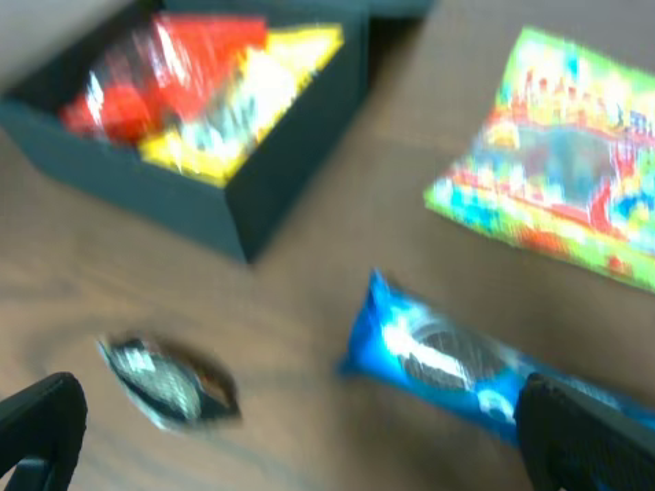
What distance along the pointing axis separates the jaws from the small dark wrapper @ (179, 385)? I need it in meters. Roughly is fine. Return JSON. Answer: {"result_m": 0.10}
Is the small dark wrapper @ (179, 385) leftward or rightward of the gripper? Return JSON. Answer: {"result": "left"}
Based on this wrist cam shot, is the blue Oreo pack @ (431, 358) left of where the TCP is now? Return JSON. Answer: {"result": false}
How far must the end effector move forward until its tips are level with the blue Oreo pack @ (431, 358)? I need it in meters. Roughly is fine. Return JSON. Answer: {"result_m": 0.09}
